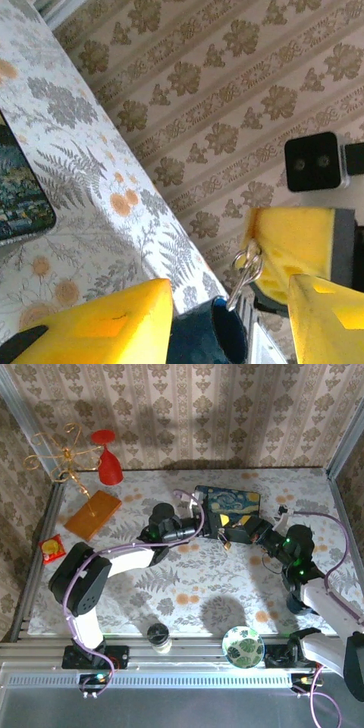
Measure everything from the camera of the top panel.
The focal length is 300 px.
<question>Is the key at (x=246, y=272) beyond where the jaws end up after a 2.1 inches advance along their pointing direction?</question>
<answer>no</answer>
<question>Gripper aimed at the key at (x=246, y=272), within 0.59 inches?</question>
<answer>no</answer>
